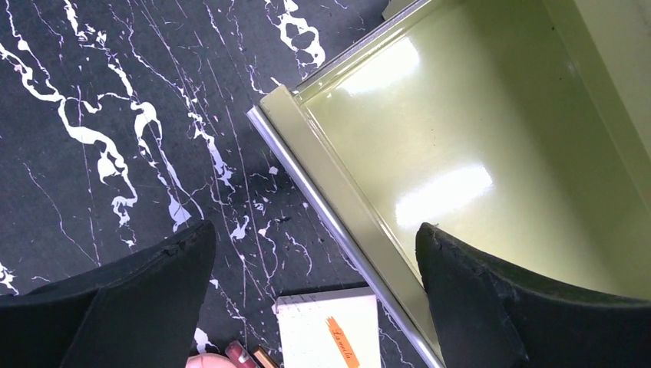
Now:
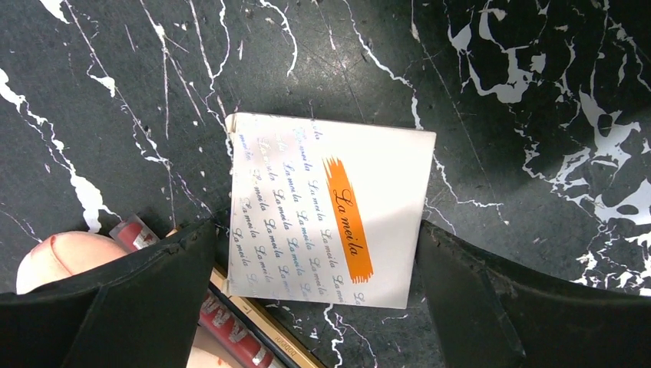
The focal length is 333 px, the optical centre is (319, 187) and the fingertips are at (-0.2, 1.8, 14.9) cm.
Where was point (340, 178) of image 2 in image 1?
[334, 324]
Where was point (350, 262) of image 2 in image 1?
[347, 362]
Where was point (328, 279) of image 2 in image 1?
out of view
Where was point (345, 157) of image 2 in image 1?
[334, 314]
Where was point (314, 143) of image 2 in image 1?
[318, 310]
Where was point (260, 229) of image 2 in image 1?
[299, 356]
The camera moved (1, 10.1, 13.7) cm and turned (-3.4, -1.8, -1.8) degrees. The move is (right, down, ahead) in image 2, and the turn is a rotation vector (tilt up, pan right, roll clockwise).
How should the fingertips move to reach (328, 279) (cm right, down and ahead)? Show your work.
Same point in image 1: out of view, so can't triangulate
Depth by eye ≈ 14.3 cm
Right of the camera = (x - centre x) * depth / focal length = (328 - 319) * 14.3 / 333 = 0.4 cm
Down from the camera = (y - centre y) * depth / focal length = (279 - 187) * 14.3 / 333 = 4.0 cm
Offset = (right, down, depth) - fingertips = (0.4, 4.0, 14.3) - (-0.2, 1.8, 14.9) = (0.6, 2.2, -0.6) cm
Between the fingers? yes
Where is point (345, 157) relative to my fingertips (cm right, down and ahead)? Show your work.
Same point in image 1: (334, 314)
Lens distortion: small
Without the rotation = (334, 314) rotated by (3.4, 1.8, 1.8) degrees = (340, 293)
Disparity in y = 293 - 157 = 136 px
Pixels from centre = 293 - 187 = 106 px
Depth = (focal length * move down - pixels from centre * move ahead) / disparity = (333 * 10.1 - 106 * 13.7) / 136 = (3363.3 - 1452.2) / 136 = 1911.1 / 136 = 14.1 cm
Right of the camera = (x - centre x) * depth / focal length = (345 - 319) * 14.1 / 333 = 1.1 cm
Down from the camera = (y - centre y) * depth / focal length = (157 - 187) * 14.1 / 333 = -1.3 cm
Offset = (right, down, depth) - fingertips = (1.1, -1.3, 14.1) - (-0.2, 1.8, 14.9) = (1.3, -3.1, -0.8) cm
Between the fingers? no
